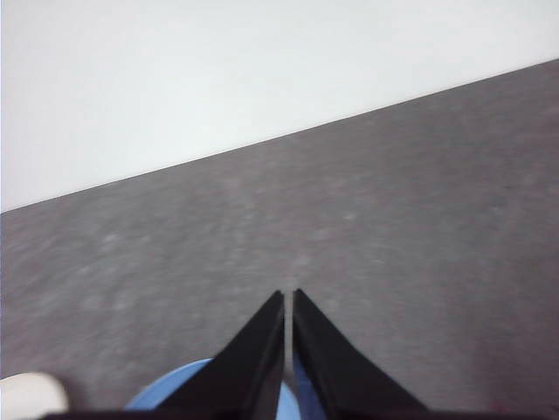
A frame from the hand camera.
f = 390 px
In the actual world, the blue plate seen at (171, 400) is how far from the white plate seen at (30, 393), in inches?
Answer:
18.6 in.
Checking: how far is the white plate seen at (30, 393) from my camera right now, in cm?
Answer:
42.9 cm.
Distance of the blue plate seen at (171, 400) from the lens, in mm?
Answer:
70 mm.
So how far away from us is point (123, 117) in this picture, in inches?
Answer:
29.2 in.
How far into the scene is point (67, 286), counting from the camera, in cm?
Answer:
58.3 cm.
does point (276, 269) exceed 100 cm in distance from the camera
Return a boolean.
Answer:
False
